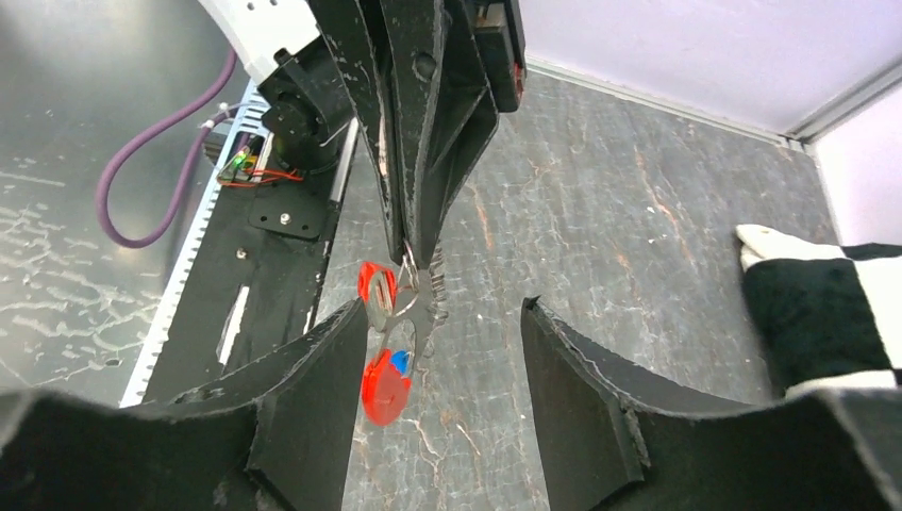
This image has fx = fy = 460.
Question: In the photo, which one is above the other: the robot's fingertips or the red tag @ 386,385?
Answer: The robot's fingertips.

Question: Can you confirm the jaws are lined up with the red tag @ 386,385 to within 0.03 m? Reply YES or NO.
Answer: NO.

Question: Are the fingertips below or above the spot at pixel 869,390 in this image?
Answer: Above.

